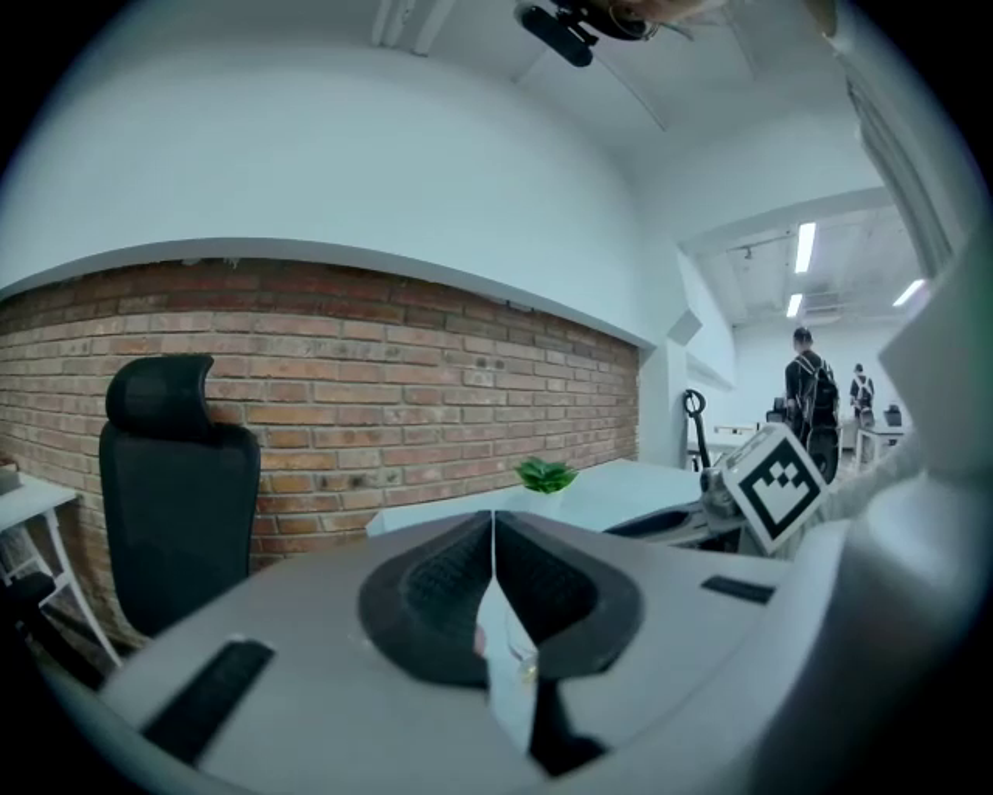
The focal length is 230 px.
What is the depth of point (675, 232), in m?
1.19
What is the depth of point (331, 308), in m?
0.53
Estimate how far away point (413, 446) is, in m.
0.64
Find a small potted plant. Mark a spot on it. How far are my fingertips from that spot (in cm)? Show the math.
Where the fingertips would meet: pixel (513, 504), depth: about 11.0 cm
Small potted plant: pixel (543, 479), depth: about 54.9 cm
Ahead = object depth - fingertip depth = 54.9 - 11.0 = 43.9 cm
Right of the fingertips: about 10.5 cm
Down from the fingertips: about 14.9 cm
Total distance = sqrt(ahead^2 + right^2 + down^2) = sqrt(43.9^2 + 10.5^2 + 14.9^2) = 47.5 cm
